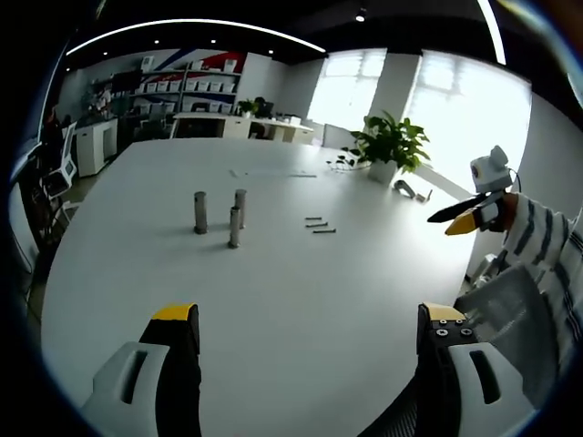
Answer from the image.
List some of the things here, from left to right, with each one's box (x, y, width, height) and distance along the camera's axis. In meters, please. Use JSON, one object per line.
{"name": "white desk", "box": [42, 138, 432, 299], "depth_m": 0.259}
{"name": "white storage box", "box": [169, 80, 12, 12], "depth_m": 3.063}
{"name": "white desk", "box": [170, 112, 143, 32], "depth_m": 2.501}
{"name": "white storage box", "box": [185, 78, 13, 13], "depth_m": 3.261}
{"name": "metal cylinder", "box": [194, 191, 14, 43], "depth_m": 0.271}
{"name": "white storage box", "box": [210, 82, 12, 10], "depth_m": 3.664}
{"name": "metal cylinder", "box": [228, 207, 12, 42], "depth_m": 0.244}
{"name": "metal cylinder", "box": [234, 189, 13, 40], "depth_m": 0.285}
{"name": "green potted plant", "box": [238, 99, 21, 19], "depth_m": 2.784}
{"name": "white chair", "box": [322, 124, 33, 25], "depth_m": 1.692}
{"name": "green potted plant", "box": [336, 111, 93, 75], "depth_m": 0.789}

